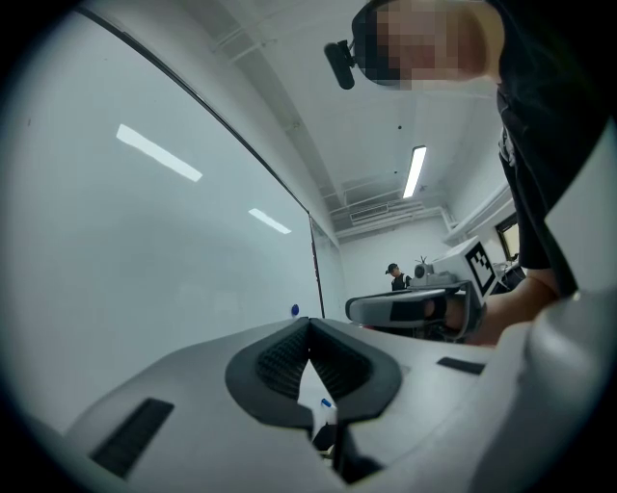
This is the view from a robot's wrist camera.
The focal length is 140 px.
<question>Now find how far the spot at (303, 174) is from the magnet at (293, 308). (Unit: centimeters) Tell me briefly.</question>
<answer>229.5 centimetres or so.</answer>
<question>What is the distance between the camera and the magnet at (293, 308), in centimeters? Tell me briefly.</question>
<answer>About 37.5 centimetres from the camera.</answer>
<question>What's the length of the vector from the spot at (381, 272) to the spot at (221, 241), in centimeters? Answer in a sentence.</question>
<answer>It's about 402.1 centimetres.</answer>
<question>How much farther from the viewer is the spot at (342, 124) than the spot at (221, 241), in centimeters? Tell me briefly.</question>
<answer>by 155.3 centimetres</answer>
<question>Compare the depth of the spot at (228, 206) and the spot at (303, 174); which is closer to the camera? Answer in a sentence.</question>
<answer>I'd say the spot at (228, 206).</answer>
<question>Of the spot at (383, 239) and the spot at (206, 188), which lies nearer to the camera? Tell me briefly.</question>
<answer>Closer: the spot at (206, 188)</answer>
